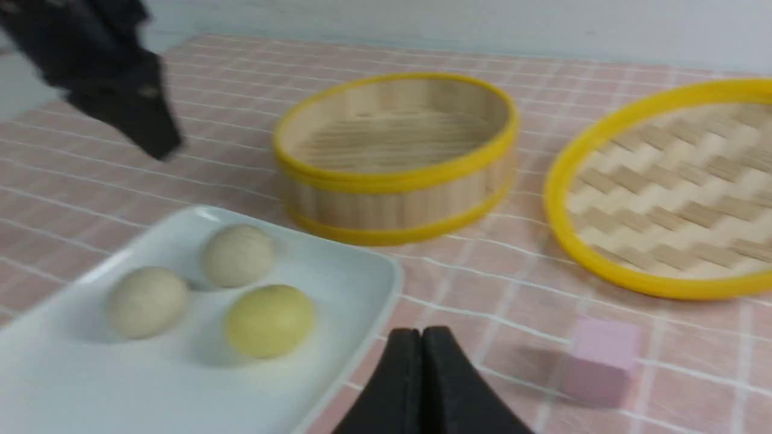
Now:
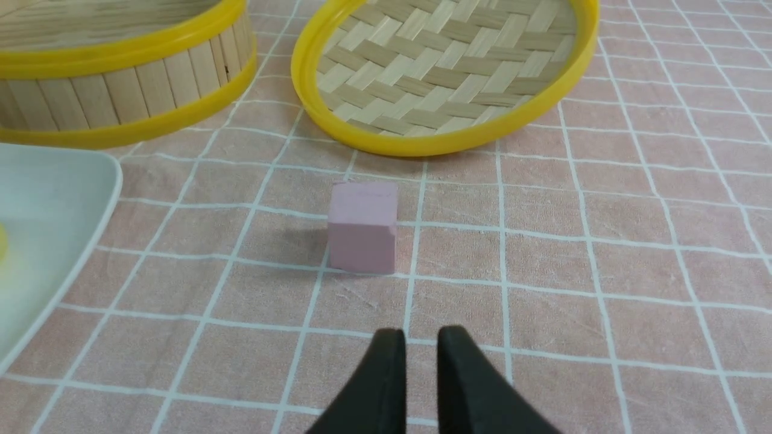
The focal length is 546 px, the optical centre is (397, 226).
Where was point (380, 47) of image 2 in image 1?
[635, 174]
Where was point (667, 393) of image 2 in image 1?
out of view
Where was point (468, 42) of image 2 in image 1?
[733, 181]
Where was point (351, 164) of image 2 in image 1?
[590, 289]
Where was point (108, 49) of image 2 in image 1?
[404, 174]
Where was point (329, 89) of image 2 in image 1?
[577, 210]
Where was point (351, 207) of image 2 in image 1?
[588, 345]
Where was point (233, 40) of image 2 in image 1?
[497, 165]
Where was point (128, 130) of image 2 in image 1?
[403, 233]
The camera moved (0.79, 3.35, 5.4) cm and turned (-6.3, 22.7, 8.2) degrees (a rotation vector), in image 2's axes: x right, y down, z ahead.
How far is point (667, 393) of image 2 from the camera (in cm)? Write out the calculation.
In image 1: out of view, so can't triangulate
Estimated depth ≈ 24.2 cm
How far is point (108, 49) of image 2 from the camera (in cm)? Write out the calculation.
In image 1: (404, 174)
Lens distortion: small
With the camera's turn undone = (404, 174) rotated by (6.3, -22.7, -8.2) degrees = (162, 121)
Disparity in y = 121 − 49 = 72 px
Pixels from centre = 121 − 226 = -105 px
Depth = (focal length × move down − pixels from centre × move ahead) ÷ disparity = (546 × 3.35 − (-105) × 5.4) ÷ 72 = (1829.1 − (-567)) ÷ 72 = 2396.1 ÷ 72 = 33.3 cm
